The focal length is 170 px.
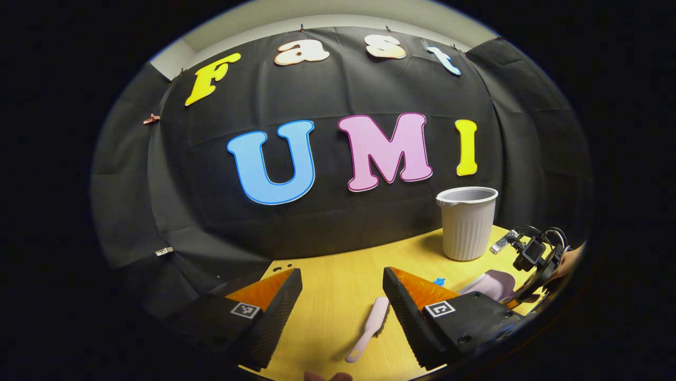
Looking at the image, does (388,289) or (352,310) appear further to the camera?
(352,310)

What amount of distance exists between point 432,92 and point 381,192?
543mm

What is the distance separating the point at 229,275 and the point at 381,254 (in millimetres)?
757

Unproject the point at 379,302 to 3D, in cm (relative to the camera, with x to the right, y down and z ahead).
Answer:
(10.8, 31.3, 33.6)

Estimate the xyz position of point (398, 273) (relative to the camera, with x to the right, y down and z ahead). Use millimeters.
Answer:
(52, 76, 122)

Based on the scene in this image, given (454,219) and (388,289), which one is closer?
(388,289)

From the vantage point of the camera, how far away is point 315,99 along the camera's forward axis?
48.3 centimetres

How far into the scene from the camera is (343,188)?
578 mm

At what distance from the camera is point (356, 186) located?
0.57 m

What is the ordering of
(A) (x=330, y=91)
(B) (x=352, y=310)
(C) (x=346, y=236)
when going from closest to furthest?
1. (B) (x=352, y=310)
2. (A) (x=330, y=91)
3. (C) (x=346, y=236)

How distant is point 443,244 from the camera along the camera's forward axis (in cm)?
49.9

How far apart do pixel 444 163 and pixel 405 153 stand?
198 millimetres

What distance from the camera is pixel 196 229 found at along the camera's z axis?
0.54m

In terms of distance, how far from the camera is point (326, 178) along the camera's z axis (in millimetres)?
564

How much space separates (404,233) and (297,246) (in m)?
0.45

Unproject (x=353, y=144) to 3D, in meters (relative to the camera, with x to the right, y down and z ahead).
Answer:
(0.055, -0.187, 0.535)

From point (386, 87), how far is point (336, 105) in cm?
21.3

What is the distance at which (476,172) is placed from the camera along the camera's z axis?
601mm

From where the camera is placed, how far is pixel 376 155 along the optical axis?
0.55m

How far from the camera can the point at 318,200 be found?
585mm

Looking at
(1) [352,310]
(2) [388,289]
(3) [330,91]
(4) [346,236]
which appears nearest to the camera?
(2) [388,289]

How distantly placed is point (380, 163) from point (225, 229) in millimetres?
683

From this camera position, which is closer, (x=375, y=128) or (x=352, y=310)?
(x=352, y=310)
